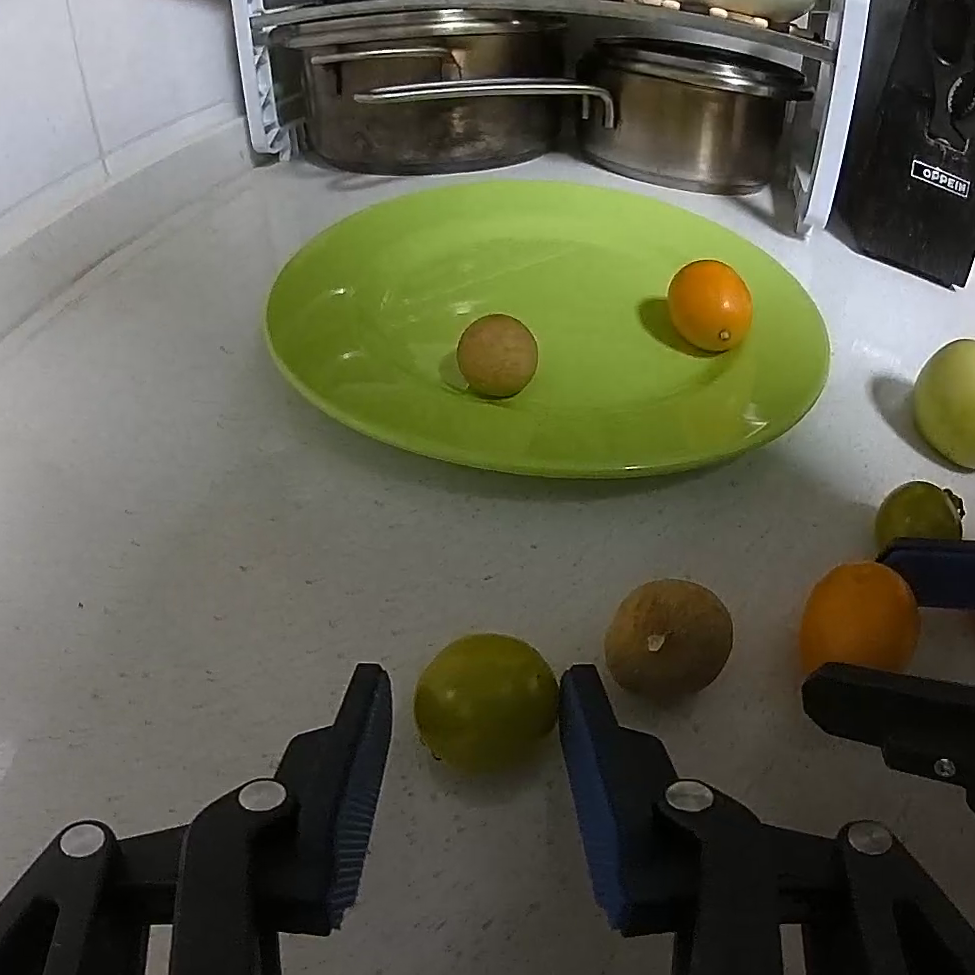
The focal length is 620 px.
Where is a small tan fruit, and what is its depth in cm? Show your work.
Position in the image: (494, 358)
Opposite edges: (456, 356), (537, 356)
Size in the image = 537 - 456 = 81 px
True size ≈ 2.6 cm
Distance = focal length * true size / size in the image = 620 * 2.6 / 81 = 19.9 cm
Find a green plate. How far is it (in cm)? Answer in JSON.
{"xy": [372, 304], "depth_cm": 23.7}
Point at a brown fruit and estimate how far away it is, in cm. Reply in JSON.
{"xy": [667, 642], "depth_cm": 12.2}
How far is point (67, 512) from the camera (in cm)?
17.9
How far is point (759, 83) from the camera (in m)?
0.280
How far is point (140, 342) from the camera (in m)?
0.245
